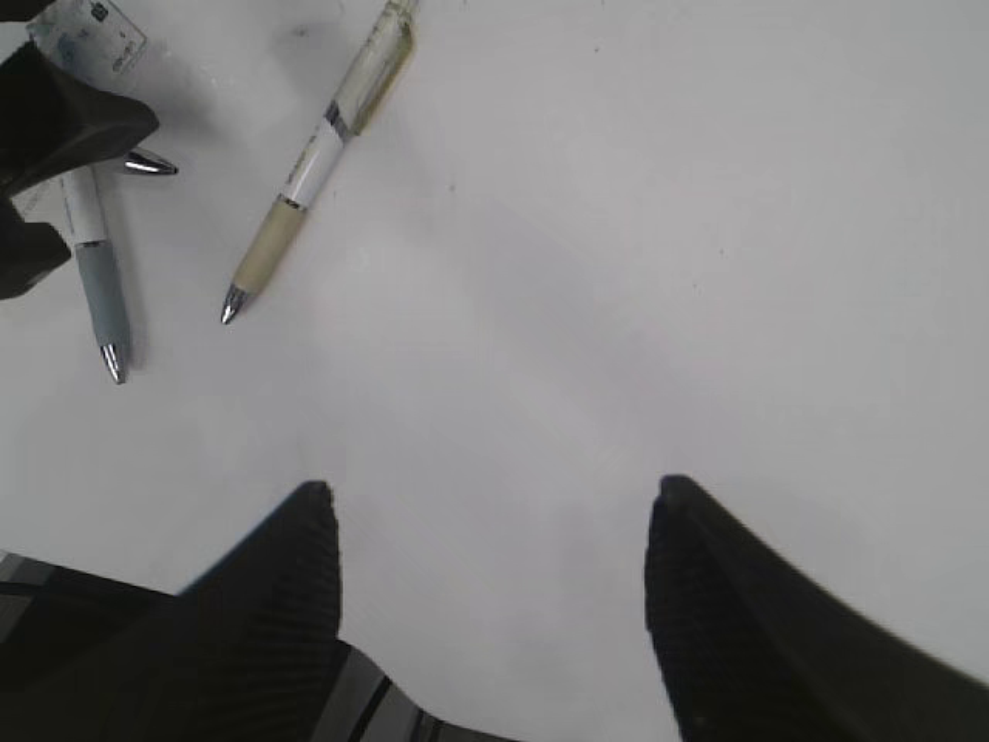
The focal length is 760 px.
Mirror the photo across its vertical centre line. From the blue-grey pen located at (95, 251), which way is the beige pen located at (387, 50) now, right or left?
left
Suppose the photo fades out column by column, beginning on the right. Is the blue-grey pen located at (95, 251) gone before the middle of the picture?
no
